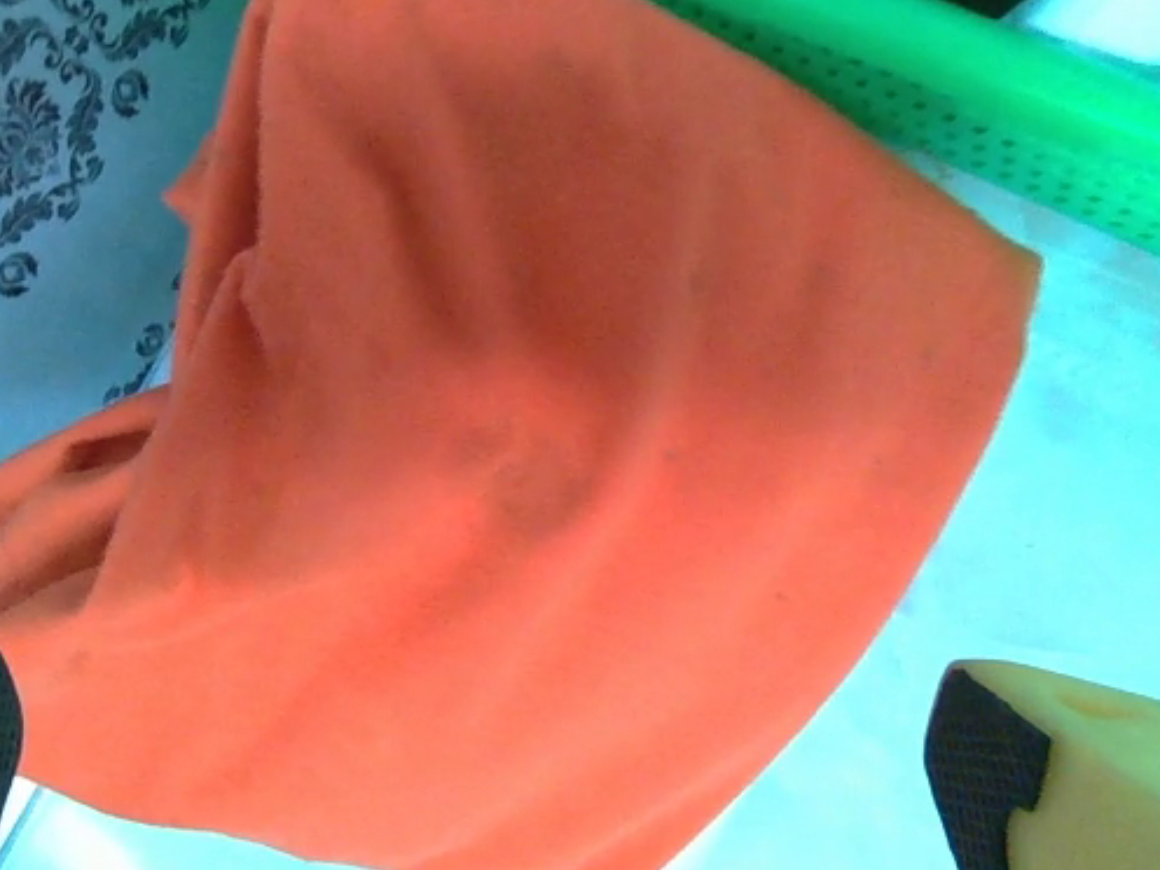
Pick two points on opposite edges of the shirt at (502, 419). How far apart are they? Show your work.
Physical size ~ 17.9 cm
Edges: (275, 845), (705, 40)
Size in the image = sqrt((705 - 275)**2 + (845 - 40)**2) = 913 px
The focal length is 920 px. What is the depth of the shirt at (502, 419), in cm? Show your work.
Distance from the camera = focal length * physical size / size in the image = 920 * 17.9 / 913 = 18.0 cm
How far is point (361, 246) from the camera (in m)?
0.161
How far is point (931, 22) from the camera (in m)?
0.170
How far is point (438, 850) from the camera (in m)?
0.192
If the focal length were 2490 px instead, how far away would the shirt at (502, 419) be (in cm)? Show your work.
Distance from the camera = focal length * physical size / size in the image = 2490 * 17.9 / 913 = 48.8 cm
